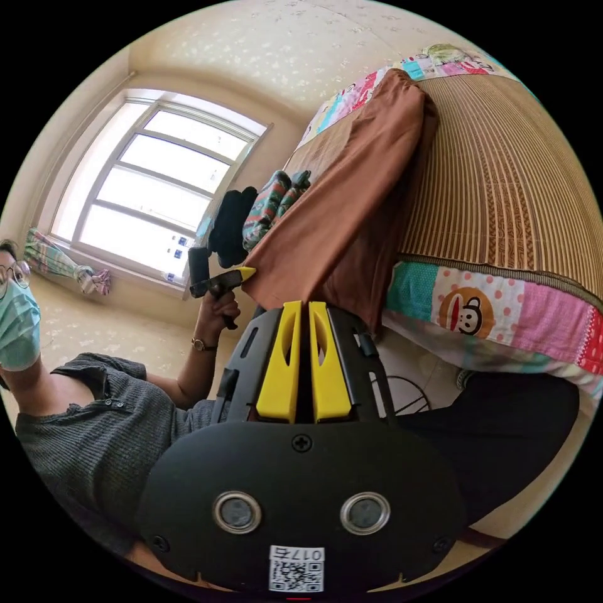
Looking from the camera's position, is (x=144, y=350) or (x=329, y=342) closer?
(x=329, y=342)

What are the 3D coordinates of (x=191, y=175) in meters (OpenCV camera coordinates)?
(-0.956, -1.161, 1.115)

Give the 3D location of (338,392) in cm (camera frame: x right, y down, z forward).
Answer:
(1.5, 3.4, 6.5)

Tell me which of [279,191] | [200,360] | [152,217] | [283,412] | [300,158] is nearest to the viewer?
[283,412]

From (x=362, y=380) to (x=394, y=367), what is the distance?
794mm

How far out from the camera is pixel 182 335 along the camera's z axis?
3.804 feet

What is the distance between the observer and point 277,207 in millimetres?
487

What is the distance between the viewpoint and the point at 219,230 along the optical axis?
2.053ft

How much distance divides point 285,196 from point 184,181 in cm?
138.0

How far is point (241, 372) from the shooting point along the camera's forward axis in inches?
2.84

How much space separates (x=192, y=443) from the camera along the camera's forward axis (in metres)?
0.040

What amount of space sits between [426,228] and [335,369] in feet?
0.757

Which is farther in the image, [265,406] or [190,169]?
[190,169]

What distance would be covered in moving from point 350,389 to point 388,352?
0.819m

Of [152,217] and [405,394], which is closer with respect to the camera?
[405,394]

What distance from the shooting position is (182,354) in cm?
94.8

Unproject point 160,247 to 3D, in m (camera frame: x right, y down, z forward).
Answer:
(-1.157, -0.495, 1.145)

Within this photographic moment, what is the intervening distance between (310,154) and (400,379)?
3.609 feet

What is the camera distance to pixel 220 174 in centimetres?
123.8

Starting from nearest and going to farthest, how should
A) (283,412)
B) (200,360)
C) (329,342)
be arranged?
(283,412)
(329,342)
(200,360)

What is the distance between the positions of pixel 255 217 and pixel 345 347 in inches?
22.25

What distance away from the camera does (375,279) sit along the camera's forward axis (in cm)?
23.9

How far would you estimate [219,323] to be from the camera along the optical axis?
343 mm
